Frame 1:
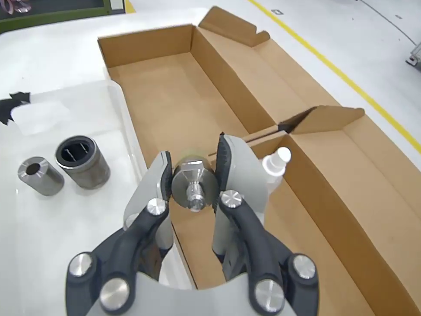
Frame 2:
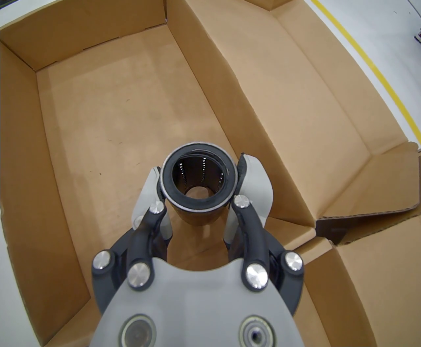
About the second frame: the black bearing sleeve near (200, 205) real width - 5.2 centimeters.
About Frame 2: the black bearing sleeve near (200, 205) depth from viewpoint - 9.8 centimeters.
